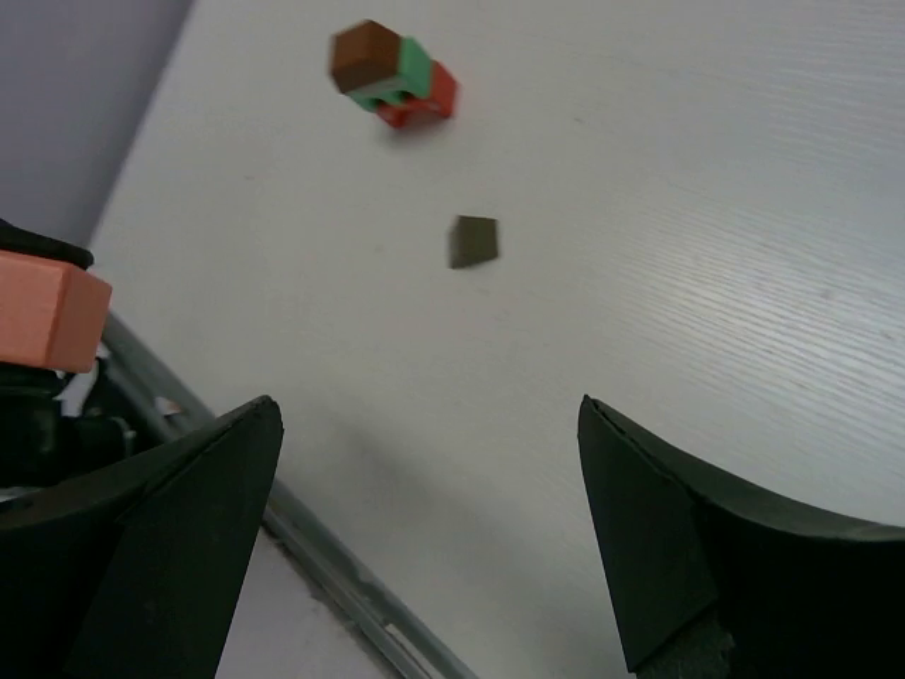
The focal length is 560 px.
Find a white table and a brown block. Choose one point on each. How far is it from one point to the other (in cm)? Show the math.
White table: at (707, 212), depth ≈ 31.2 cm
Brown block: at (474, 239), depth ≈ 37.6 cm
Difference across the image ≈ 13.0 cm
Depth difference = 37.6 - 31.2 = 6.4 cm
Straight-line distance = √(difference across the image² + depth difference²) = √(13.0² + 6.4²) = 14.5 cm
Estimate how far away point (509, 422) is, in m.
0.352
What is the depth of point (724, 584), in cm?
7.2
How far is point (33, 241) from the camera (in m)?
0.163
